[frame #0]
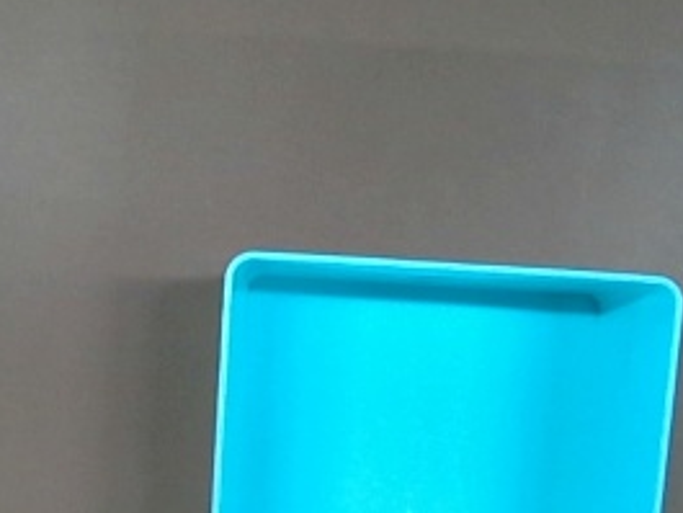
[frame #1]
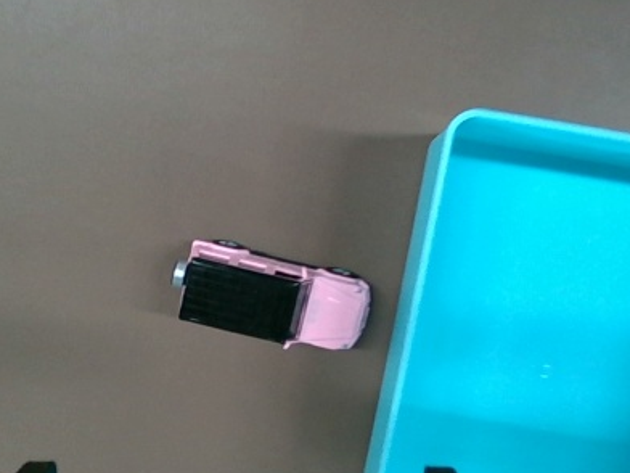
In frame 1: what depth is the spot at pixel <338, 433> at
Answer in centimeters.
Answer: 44
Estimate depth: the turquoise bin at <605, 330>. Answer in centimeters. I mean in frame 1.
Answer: 43
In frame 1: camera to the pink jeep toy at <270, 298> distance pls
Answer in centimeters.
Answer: 39
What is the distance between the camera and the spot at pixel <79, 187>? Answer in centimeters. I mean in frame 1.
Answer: 42
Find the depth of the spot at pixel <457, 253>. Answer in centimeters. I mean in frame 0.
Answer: 64
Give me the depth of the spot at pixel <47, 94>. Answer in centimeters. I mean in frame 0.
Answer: 62
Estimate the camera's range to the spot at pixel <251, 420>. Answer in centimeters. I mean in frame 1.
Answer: 44
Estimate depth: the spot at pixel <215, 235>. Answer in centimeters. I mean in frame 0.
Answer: 63
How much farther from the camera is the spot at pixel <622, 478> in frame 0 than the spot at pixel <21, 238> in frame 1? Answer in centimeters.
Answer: 18
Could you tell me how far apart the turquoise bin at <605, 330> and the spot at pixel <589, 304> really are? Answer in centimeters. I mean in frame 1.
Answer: 2
